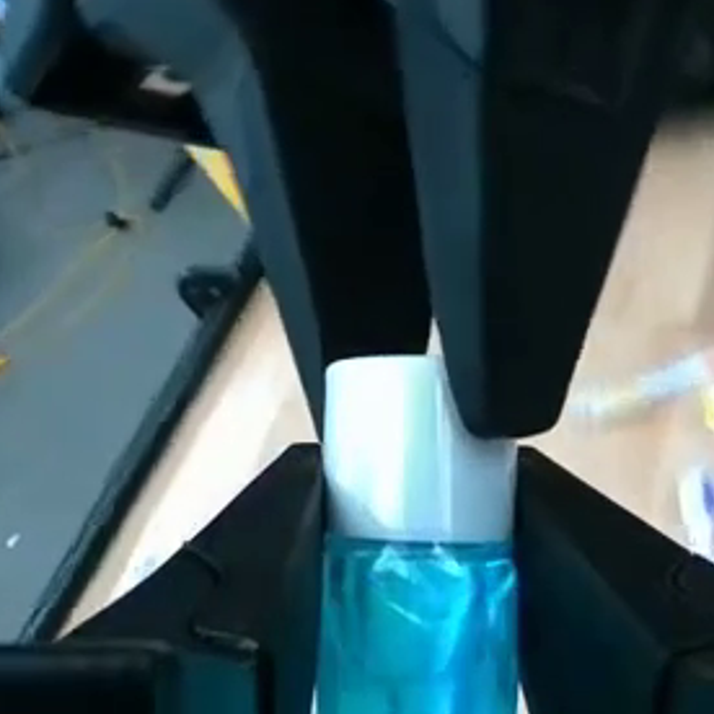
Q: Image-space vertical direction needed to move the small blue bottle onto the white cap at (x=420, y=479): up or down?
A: Up.
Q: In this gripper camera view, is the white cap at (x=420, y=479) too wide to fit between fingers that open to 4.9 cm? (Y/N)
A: N.
